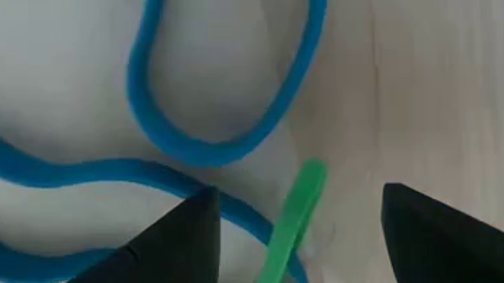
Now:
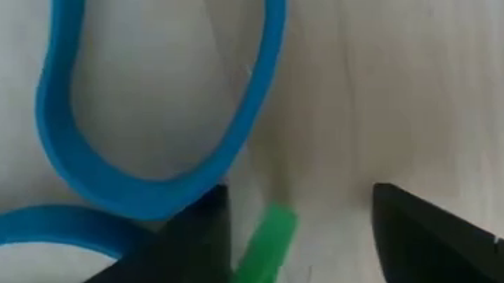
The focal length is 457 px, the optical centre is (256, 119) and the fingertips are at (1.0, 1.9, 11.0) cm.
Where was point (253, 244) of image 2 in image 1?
[293, 189]
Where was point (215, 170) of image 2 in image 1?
[255, 139]
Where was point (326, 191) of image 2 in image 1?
[350, 161]
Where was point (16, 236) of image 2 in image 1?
[99, 178]
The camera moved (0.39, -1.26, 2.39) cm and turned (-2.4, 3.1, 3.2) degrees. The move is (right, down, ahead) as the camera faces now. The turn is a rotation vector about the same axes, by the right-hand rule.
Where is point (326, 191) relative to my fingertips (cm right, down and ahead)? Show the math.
Match in image 1: (350, 161)
Lens distortion: small
Without the rotation = (350, 161) rotated by (2.4, -3.1, -3.2) degrees = (326, 137)
Parallax in y = 137 − 191 = -54 px
Pixels from centre = 137 − 119 = 18 px
Depth = (focal length × move down − pixels from centre × move ahead) / parallax = (457 × (-1.26) − 18 × 2.39) / (-54) = (-575.82 − 43.02) / (-54) = -618.84 / (-54) = 11.5 cm
Right of the camera = (x − centre x) × depth / focal length = (326 − 256) × 11.5 / 457 = 1.8 cm
Down from the camera = (y − centre y) × depth / focal length = (191 − 119) × 11.5 / 457 = 1.8 cm
From the fingertips = (right, down, depth) − fingertips = (1.8, 1.8, 11.5) − (1.0, 1.9, 11.0) = (0.8, -0.1, 0.5) cm
Would the fingertips close on that exact spot? maybe
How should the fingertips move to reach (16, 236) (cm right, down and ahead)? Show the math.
Match in image 1: (99, 178)
Lens distortion: small
Without the rotation = (99, 178) rotated by (2.4, -3.1, -3.2) degrees = (75, 169)
Parallax in y = 169 − 236 = -67 px
Pixels from centre = 169 − 119 = 50 px
Depth = (focal length × move down − pixels from centre × move ahead) / parallax = (457 × (-1.26) − 50 × 2.39) / (-67) = (-575.82 − 119.5) / (-67) = -695.32 / (-67) = 10.4 cm
Right of the camera = (x − centre x) × depth / focal length = (16 − 256) × 10.4 / 457 = -5.5 cm
Down from the camera = (y − centre y) × depth / focal length = (236 − 119) × 10.4 / 457 = 2.7 cm
From the fingertips = (right, down, depth) − fingertips = (-5.5, 2.7, 10.4) − (1.0, 1.9, 11.0) = (-6.5, 0.8, -0.6) cm
Would the fingertips close on that exact spot? no
